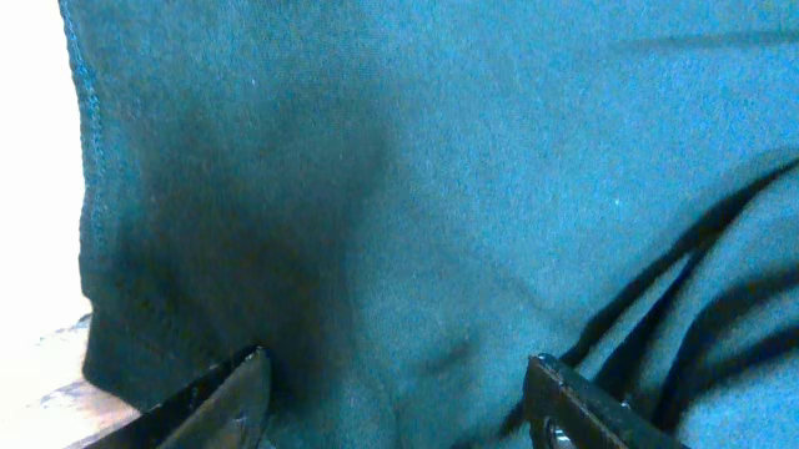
Along its own axes, the gripper should go toward the stitched hem near (89, 161) by 3 inches left and 2 inches up.
The fingertips would draw even with the stitched hem near (89, 161) after a forward move of 1 inch.
